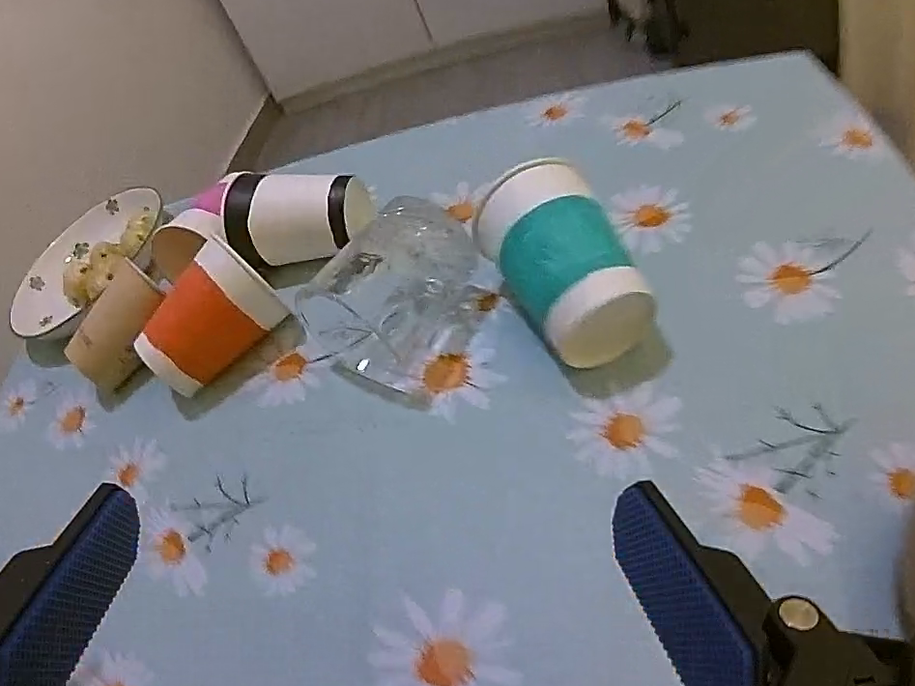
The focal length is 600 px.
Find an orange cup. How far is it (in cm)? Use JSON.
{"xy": [220, 307], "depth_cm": 35.9}
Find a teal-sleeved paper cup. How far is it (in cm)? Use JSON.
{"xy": [553, 242], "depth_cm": 27.0}
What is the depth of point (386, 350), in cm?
35.2
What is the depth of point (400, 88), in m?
1.550
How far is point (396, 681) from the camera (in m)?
0.222
